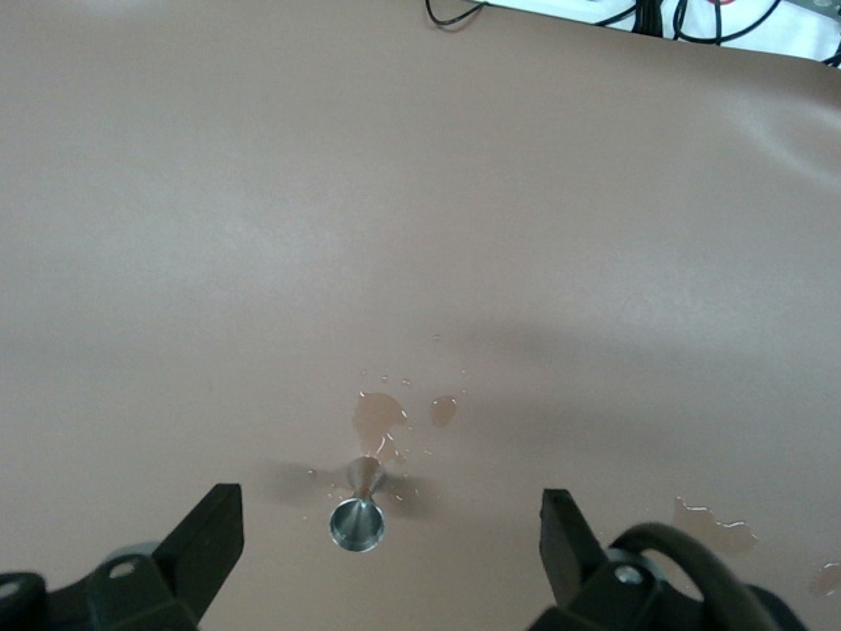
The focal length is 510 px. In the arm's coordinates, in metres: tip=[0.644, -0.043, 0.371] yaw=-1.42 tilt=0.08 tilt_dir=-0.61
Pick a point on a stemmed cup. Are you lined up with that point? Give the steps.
Stemmed cup: at (358, 521)
Where the gripper would land: (396, 368)
Error right in the picture ≈ -0.034 m
Error up in the picture ≈ -0.120 m
Picture right, in the arm's axes = (cos(yaw), sin(yaw)) = (cos(-1.42), sin(-1.42)) = (0.150, -0.989)
Picture up, in the arm's axes = (-sin(yaw), cos(yaw)) = (0.989, 0.150)
Move = error right * picture right + error up * picture up = -0.034 * (0.150, -0.989) + (-0.120) * (0.989, 0.150) = (-0.124, 0.016) m
Goal = tip + move = (0.644, -0.043) + (-0.124, 0.016) = (0.520, -0.027) m
Length of the move = sqrt((-0.124)^2 + 0.016^2) = 0.125 m
Lined up (within 0.02 m)? 0.125 >= 0.02, so no
